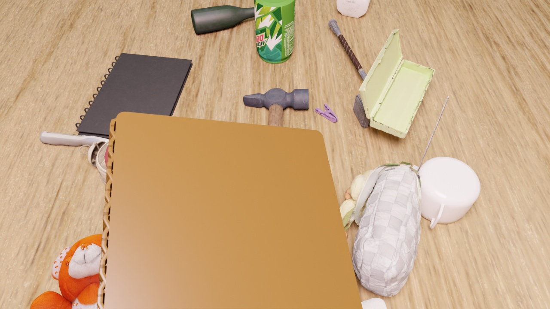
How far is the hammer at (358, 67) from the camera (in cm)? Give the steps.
Opposite edges: (334, 19), (366, 127)
Physical span across the line of sight ≈ 23.8 cm
Apparent span = √((366 − 334)² + (127 − 19)²) = 113 px
Focal length ≈ 390 px
Distance = focal length × physical span ÷ apparent span = 390 × 23.8 ÷ 113 = 82.1 cm
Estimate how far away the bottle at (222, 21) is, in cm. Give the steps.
Opposite edges: (192, 22), (254, 13)
Physical span across the line of sight ≈ 14.8 cm
Apparent span = √((254 − 192)² + (22 − 13)²) = 63 px
Distance = focal length × physical span ÷ apparent span = 390 × 14.8 ÷ 63 = 91.6 cm
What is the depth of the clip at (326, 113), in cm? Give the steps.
Opposite edges: (315, 108), (337, 121)
Physical span across the line of sight ≈ 5.0 cm
Apparent span = √((337 − 315)² + (121 − 108)²) = 26 px
Distance = focal length × physical span ÷ apparent span = 390 × 5.0 ÷ 26 = 75.0 cm
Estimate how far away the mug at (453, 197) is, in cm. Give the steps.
Opposite edges: (448, 157), (448, 223)
Physical span across the line of sight ≈ 10.5 cm
Apparent span = 223 − 157 = 66 px
Distance = focal length × physical span ÷ apparent span = 390 × 10.5 ÷ 66 = 62.0 cm
